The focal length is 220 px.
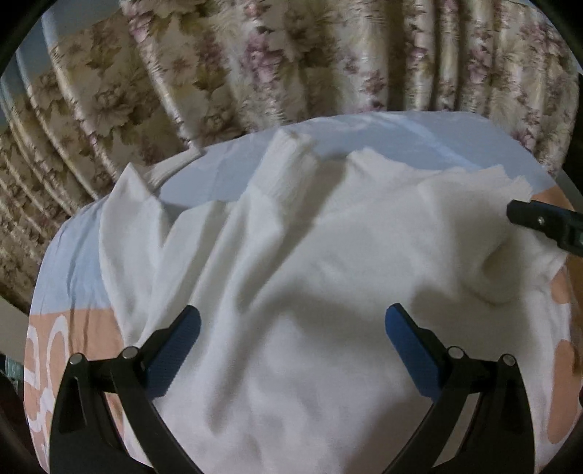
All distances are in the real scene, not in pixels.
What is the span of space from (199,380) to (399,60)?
0.65m

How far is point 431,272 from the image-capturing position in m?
0.14

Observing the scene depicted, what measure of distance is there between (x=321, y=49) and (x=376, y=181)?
41.1cm

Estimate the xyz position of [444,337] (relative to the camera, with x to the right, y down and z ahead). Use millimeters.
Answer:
(100, 64, 112)

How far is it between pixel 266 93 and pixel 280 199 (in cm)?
33.1

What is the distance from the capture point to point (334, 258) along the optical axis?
170 millimetres

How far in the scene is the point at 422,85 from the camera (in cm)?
36.0

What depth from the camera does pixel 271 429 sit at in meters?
0.10

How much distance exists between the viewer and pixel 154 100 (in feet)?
1.37

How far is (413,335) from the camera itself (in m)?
0.08

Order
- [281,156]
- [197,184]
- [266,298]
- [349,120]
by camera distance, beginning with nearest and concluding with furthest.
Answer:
[266,298], [281,156], [197,184], [349,120]

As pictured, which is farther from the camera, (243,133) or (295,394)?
(243,133)

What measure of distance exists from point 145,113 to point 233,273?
562 millimetres

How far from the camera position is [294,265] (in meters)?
0.17

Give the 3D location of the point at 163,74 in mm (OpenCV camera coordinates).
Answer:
(-267, -345, 314)

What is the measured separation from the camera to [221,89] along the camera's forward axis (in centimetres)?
43.6

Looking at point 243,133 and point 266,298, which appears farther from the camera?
point 243,133

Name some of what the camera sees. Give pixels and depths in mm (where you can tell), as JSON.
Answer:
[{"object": "blue-and-peach bedsheet", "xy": [73, 255]}, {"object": "floral curtain", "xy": [255, 66], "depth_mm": 330}]
